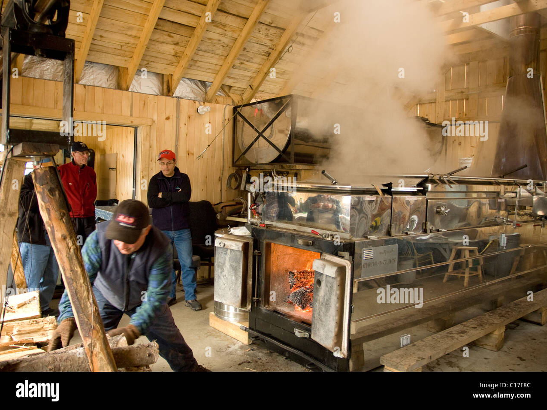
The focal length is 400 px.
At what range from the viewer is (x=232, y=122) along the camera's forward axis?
6.59m

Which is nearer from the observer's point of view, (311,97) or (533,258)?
(533,258)

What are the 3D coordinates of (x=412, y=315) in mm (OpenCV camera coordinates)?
(1193, 955, 3442)

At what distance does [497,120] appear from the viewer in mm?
6709

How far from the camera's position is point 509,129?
18.5ft

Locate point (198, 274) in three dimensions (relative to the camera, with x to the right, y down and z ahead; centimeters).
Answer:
(-117, 109, 623)

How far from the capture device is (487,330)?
146 inches

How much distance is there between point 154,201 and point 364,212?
2611mm

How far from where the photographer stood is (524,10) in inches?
183

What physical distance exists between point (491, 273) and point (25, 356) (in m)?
4.32

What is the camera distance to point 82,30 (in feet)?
15.7

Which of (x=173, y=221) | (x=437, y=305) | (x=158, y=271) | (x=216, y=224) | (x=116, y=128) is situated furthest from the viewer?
(x=116, y=128)

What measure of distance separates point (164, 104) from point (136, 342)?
343cm

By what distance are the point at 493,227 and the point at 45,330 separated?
4.30 metres

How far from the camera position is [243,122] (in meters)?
6.36

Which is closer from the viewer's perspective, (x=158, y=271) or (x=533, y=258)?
(x=158, y=271)

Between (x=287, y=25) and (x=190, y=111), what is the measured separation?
1921mm

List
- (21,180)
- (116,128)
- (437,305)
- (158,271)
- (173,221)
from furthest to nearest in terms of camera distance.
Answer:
(116,128) → (173,221) → (437,305) → (158,271) → (21,180)

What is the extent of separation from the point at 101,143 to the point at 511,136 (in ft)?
25.6

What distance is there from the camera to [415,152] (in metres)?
6.86

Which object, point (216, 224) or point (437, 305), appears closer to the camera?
point (437, 305)

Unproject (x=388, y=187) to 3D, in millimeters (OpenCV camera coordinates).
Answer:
(947, -147, 3305)

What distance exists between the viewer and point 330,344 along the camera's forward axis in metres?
2.90
